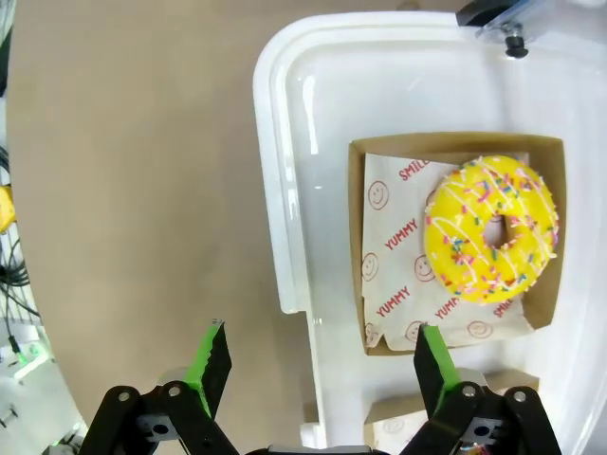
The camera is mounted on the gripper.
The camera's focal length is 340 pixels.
closer to camera (the spot at pixel (365, 45) vs the spot at pixel (554, 383)): the spot at pixel (365, 45)
depth at the spot at pixel (10, 161): 9.1 inches
distance camera to the spot at pixel (225, 205): 9.0 inches
depth reading for the spot at pixel (483, 92): 7.7 inches
